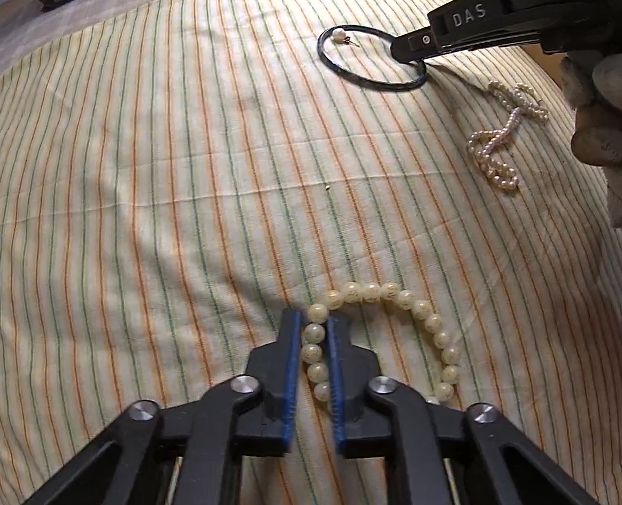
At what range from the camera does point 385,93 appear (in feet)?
0.531

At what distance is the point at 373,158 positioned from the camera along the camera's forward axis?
0.146 metres

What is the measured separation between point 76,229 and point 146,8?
0.194 m

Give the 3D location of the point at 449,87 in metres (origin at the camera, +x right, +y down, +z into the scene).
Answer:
(0.085, -0.100, 0.171)

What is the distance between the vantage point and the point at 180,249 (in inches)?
4.88

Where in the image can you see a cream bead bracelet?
(422, 320)

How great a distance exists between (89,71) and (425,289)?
23.3cm

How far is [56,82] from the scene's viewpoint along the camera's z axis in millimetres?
149

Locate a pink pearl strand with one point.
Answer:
(503, 136)

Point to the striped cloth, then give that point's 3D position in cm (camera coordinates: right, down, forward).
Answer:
(123, 178), at (-8.6, -3.3, 13.1)

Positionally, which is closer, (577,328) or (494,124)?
(577,328)

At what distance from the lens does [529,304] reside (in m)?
0.129

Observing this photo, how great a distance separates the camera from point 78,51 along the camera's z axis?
6.35 inches

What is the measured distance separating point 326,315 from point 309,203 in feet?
0.154

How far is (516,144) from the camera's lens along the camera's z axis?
0.161 m

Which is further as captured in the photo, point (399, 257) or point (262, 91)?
point (262, 91)

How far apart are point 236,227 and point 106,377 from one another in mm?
81

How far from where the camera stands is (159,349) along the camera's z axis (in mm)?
110

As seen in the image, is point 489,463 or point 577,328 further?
point 577,328

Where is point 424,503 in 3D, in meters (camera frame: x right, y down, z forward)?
(0.018, 0.040, 0.039)
